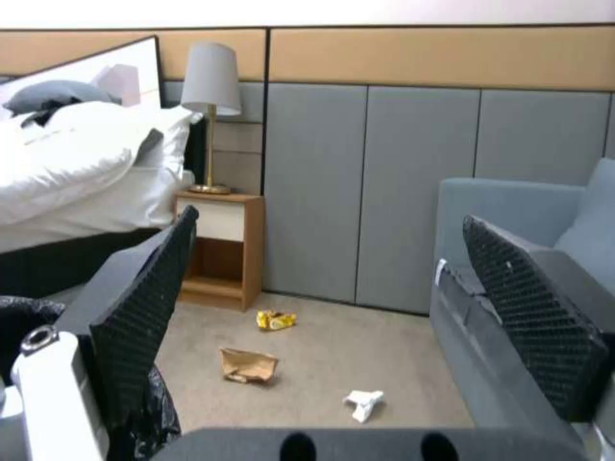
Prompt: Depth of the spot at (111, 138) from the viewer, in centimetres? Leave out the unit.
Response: 123.8

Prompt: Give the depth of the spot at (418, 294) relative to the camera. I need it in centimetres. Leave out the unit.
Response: 169.2

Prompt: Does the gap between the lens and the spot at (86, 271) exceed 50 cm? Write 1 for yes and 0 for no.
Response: 1

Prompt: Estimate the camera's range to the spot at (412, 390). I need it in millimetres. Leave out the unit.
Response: 1093

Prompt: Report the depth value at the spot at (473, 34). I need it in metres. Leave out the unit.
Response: 1.494

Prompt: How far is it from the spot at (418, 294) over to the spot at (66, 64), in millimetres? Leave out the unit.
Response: 2290

